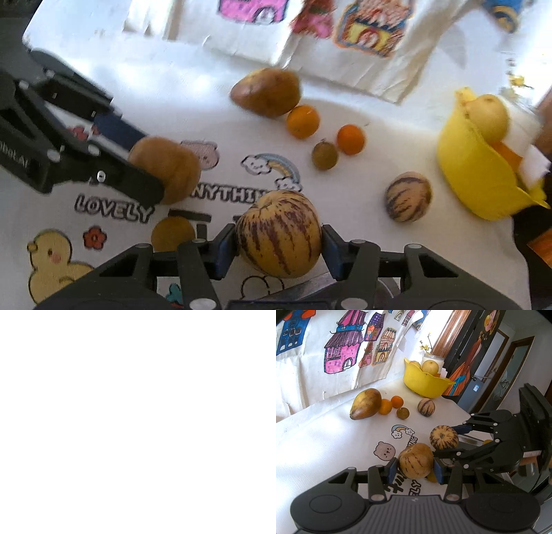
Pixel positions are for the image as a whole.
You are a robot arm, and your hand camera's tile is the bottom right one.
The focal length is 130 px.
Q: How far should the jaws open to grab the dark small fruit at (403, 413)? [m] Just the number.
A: 0.029
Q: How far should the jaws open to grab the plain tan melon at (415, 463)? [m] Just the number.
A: 0.040
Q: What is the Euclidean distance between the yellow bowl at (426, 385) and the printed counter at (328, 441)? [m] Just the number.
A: 0.348
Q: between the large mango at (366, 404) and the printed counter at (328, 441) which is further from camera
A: large mango
